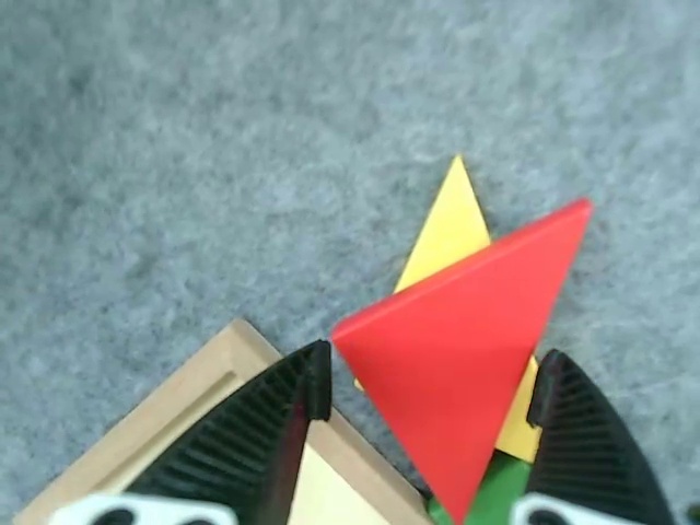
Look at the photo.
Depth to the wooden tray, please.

150 mm.

